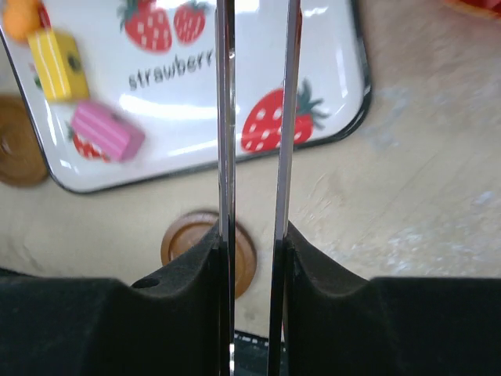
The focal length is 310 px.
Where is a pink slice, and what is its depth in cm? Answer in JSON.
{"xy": [106, 131], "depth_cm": 30.6}
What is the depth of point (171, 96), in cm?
31.4
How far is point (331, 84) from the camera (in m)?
0.281
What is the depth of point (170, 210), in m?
0.347
